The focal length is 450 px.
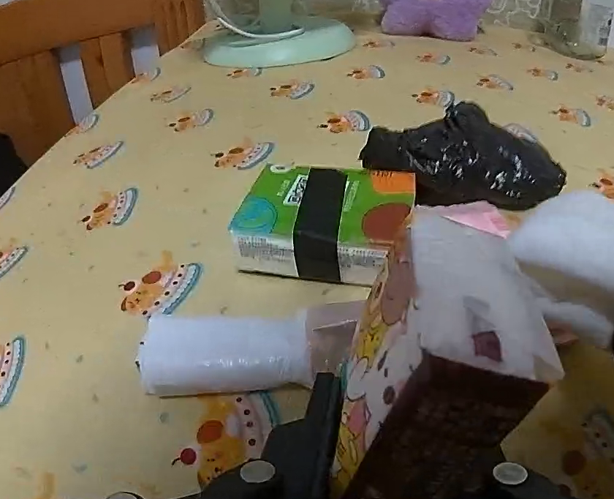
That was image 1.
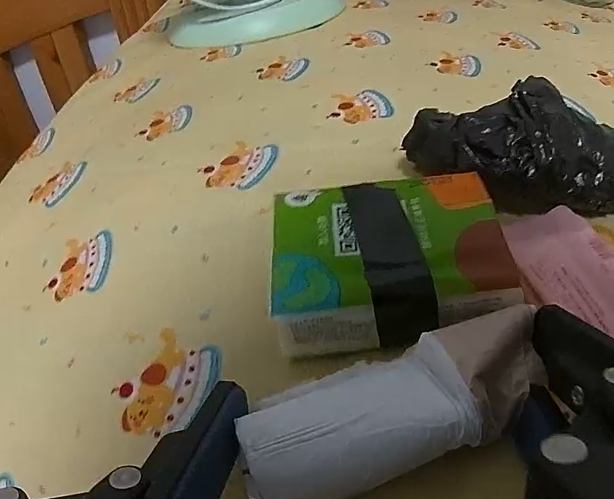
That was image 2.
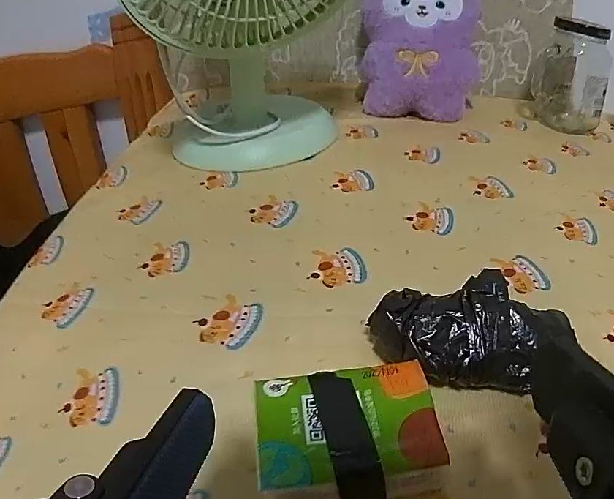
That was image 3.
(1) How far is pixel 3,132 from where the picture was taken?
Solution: ~624 mm.
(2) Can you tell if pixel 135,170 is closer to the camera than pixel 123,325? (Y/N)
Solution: N.
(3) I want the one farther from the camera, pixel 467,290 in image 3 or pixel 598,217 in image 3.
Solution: Pixel 598,217 in image 3.
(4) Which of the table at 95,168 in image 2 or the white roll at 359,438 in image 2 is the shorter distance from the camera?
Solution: The white roll.
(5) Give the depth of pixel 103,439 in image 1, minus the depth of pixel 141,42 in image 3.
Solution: -401 mm.
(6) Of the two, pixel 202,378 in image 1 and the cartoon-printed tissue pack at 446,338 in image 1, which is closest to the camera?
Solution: The cartoon-printed tissue pack at 446,338 in image 1.
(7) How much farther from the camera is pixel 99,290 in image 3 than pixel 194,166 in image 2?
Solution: 55 mm.
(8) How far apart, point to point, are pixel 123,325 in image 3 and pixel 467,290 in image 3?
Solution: ~191 mm.
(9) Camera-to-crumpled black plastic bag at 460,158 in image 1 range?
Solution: ~198 mm.
